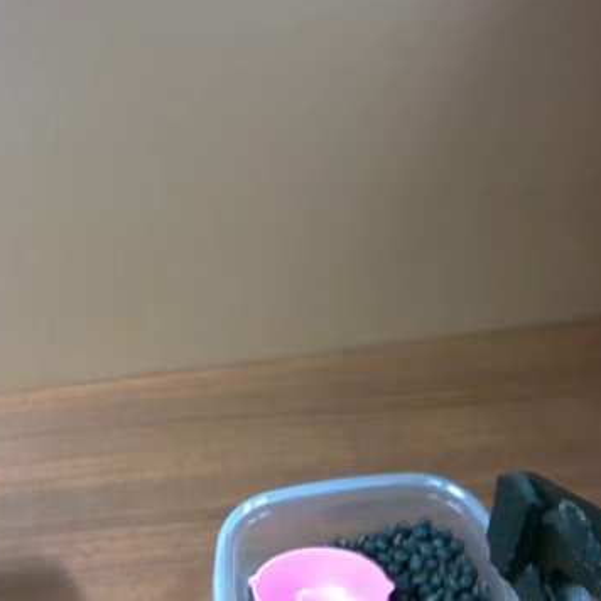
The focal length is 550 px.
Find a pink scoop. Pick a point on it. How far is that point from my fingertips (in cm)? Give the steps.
Where the fingertips would meet: pixel (241, 497), depth: about 9.5 cm
Pink scoop: pixel (313, 574), depth: about 32.5 cm
Forward = object depth - fingertip depth = 32.5 - 9.5 = 23.0 cm
Right of the fingertips: about 4.2 cm
Down from the fingertips: about 13.2 cm
Straight-line distance = sqrt(forward^2 + right^2 + down^2) = sqrt(23.0^2 + 4.2^2 + 13.2^2) = 26.8 cm
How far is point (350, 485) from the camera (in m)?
0.348
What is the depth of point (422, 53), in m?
0.528
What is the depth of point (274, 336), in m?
0.640
